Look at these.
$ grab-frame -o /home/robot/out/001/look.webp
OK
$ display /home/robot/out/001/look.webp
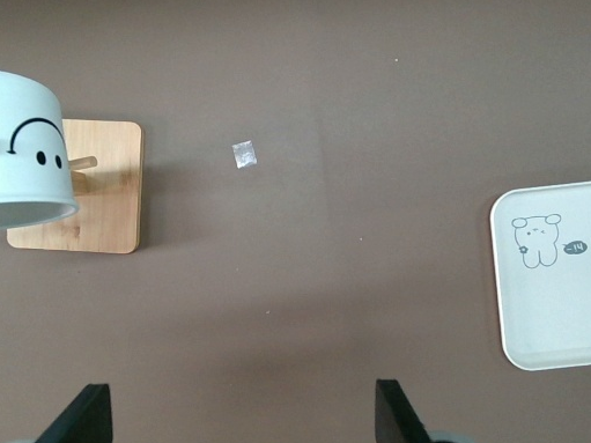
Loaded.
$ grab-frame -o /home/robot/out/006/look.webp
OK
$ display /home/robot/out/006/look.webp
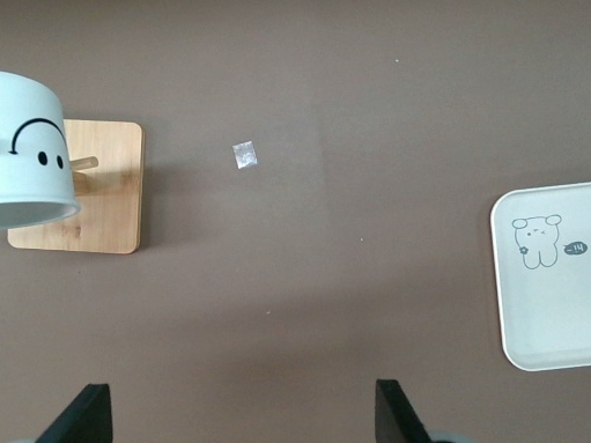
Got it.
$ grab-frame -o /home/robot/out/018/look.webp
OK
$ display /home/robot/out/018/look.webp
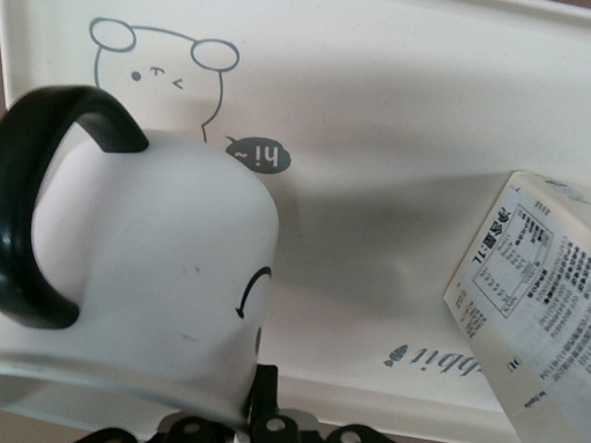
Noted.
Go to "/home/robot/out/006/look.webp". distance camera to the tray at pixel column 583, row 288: 56 cm
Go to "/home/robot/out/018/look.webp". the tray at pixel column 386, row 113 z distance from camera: 19 cm
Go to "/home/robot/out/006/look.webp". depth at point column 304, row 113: 54 cm
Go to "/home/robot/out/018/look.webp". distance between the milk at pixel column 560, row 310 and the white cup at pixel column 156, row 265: 14 cm
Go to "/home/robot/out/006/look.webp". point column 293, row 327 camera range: 55 cm
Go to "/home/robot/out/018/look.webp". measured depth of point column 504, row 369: 17 cm
